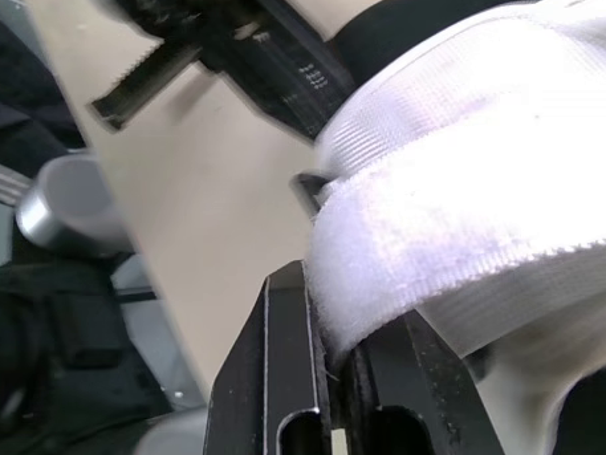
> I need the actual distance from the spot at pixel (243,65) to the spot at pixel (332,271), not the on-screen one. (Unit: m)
~0.106m.
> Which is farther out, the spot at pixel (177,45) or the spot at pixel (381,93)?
The spot at pixel (177,45).
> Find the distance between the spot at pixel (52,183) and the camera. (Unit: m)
~0.380m.
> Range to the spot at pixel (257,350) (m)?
~0.069m.
